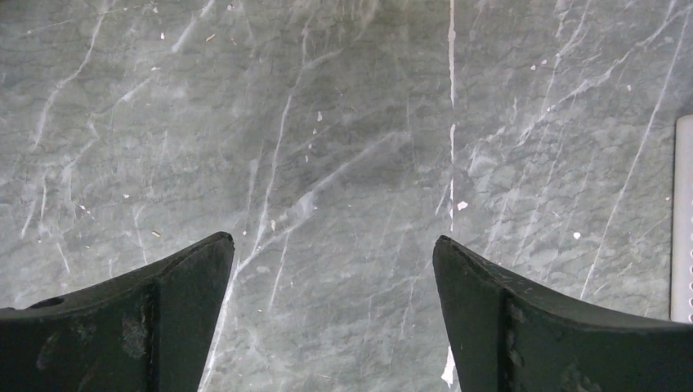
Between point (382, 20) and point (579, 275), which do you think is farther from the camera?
point (579, 275)

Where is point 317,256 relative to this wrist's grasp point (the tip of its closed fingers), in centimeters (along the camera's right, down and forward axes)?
(-1.4, 2.5, 10.8)

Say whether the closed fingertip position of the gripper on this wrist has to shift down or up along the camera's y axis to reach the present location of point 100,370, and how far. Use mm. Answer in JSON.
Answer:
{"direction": "down", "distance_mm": 17}

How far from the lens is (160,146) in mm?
229

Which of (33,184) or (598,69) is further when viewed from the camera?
(598,69)

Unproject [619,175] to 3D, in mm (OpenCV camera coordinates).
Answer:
(236, -19, 301)

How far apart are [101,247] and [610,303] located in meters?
0.413

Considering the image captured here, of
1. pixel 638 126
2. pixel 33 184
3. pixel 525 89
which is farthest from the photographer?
pixel 638 126

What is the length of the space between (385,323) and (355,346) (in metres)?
0.029

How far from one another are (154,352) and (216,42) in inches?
7.94

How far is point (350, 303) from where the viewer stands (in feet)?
0.873

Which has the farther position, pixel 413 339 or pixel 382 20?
pixel 413 339

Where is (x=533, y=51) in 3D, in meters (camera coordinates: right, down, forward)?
(0.147, -0.115, 0.273)

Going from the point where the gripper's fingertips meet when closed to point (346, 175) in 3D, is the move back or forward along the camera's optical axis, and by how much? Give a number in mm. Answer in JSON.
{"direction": "forward", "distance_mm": 106}

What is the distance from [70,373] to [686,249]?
16.84 inches

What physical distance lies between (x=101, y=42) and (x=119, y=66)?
0.017 metres

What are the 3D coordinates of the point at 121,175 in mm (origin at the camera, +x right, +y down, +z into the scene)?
(-145, -15, 226)

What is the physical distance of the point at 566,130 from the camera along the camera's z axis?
0.940 ft

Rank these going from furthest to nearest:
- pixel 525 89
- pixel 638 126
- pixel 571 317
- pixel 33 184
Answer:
pixel 638 126 → pixel 525 89 → pixel 33 184 → pixel 571 317

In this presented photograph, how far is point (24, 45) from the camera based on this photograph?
0.208 meters

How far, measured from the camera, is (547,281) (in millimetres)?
298

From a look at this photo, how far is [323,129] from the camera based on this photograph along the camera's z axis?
0.815 feet

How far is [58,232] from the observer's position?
0.223 metres

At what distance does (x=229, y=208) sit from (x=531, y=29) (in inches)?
10.42

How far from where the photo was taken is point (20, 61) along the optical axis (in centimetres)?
20.9

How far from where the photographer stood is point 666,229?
318 millimetres

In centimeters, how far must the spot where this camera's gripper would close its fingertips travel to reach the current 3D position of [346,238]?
11.1
